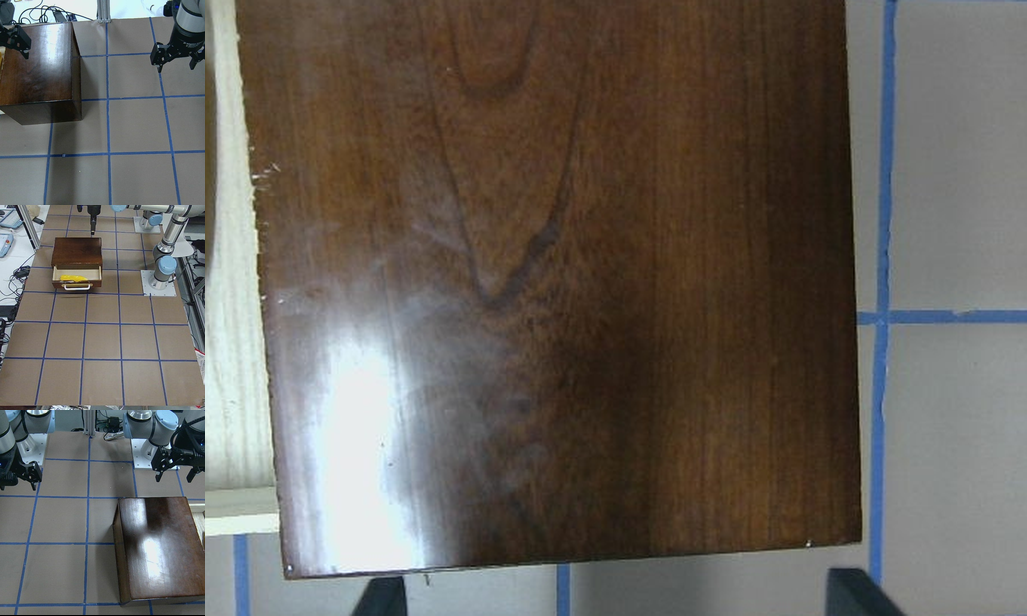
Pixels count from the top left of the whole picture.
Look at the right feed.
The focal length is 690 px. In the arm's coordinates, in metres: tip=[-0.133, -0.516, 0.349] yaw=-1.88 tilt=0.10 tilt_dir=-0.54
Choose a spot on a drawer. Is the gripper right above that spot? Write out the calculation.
Drawer: at (205, 415)
Going straight down, the gripper lands at: (581, 466)
Gap right in the image ≈ -0.210 m
Gap up in the image ≈ 0.015 m
Image right, in the arm's axes = (cos(yaw), sin(yaw)) = (cos(-1.88), sin(-1.88)) = (-0.304, -0.953)
Image up, in the arm's axes = (-sin(yaw), cos(yaw)) = (0.953, -0.304)
Move = gap right × image right + gap up × image up = -0.210 × (-0.304, -0.953) + 0.015 × (0.953, -0.304) = (0.078, 0.196) m
Goal = tip + move = (-0.133, -0.516) + (0.078, 0.196) = (-0.055, -0.320) m
Length of the move = √(0.078² + 0.196²) = 0.211 m
Lined up (within 0.02 m)? 0.211 ≥ 0.02, so no
